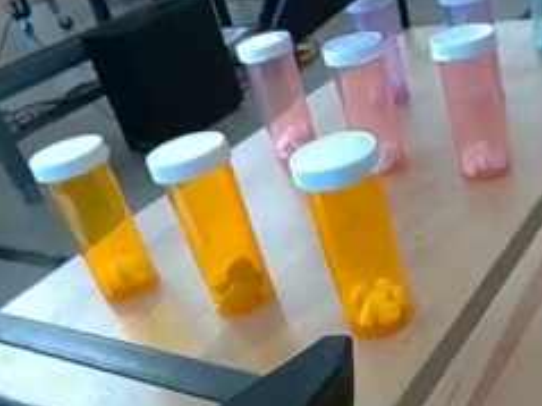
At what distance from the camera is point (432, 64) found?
18.41 inches

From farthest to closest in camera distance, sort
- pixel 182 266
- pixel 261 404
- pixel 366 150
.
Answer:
pixel 182 266 → pixel 366 150 → pixel 261 404

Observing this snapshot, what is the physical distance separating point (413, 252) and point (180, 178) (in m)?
0.090

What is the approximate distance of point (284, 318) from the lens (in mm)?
263

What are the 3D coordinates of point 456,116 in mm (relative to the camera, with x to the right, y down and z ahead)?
(79, -37, 306)

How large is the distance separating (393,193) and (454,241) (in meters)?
0.055

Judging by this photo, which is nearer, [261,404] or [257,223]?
[261,404]

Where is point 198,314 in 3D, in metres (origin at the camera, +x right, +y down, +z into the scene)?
(-0.026, 0.042, 0.285)

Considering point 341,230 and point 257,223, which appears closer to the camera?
point 341,230

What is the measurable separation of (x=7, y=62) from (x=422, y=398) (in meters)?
3.610

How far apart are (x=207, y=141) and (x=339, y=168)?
2.36 inches

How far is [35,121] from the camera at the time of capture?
12.149 ft

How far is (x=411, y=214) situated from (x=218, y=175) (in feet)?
0.299

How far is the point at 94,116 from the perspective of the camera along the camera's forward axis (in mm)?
3821

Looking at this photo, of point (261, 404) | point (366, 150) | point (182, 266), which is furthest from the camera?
point (182, 266)

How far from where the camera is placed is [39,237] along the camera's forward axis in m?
2.957

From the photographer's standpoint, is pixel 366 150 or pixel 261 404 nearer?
pixel 261 404

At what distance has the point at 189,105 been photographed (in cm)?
328.8

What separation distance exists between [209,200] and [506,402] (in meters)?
0.231

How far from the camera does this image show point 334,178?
213mm

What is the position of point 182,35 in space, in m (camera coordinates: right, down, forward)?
(-0.343, -0.689, 3.231)

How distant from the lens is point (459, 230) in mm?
281

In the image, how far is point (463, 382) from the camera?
41.7cm
